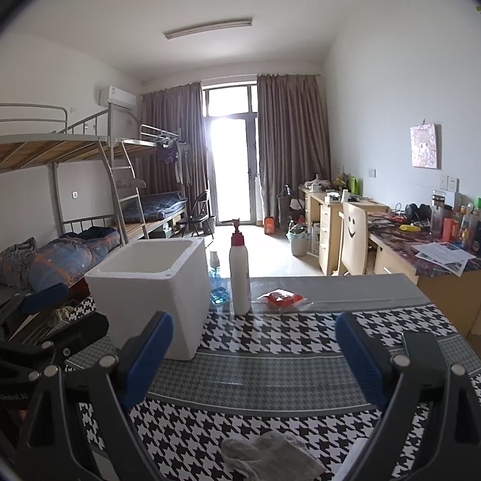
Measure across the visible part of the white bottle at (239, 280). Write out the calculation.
Actual size ≈ 18.6 cm
Opposite edges: (235, 220), (242, 314)
Size in pixels = sqrt((242 - 235)^2 + (314 - 220)^2) = 94 px
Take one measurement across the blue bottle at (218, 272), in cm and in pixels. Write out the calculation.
Actual size ≈ 11.5 cm
Opposite edges: (217, 252), (220, 304)
Size in pixels = sqrt((220 - 217)^2 + (304 - 252)^2) = 52 px
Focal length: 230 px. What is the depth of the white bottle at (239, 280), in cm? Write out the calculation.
Depth = focal length * actual size / size in pixels = 230 * 18.6 / 94 = 45.5 cm
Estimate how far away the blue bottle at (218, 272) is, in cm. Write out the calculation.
Depth = focal length * actual size / size in pixels = 230 * 11.5 / 52 = 50.9 cm
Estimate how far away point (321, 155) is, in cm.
333.8
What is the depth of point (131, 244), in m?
0.419
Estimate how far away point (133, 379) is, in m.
0.067
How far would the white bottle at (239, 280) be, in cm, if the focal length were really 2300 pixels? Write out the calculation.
Depth = focal length * actual size / size in pixels = 2300 * 18.6 / 94 = 455.1 cm
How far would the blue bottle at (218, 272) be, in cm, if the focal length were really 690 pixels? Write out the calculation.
Depth = focal length * actual size / size in pixels = 690 * 11.5 / 52 = 152.6 cm
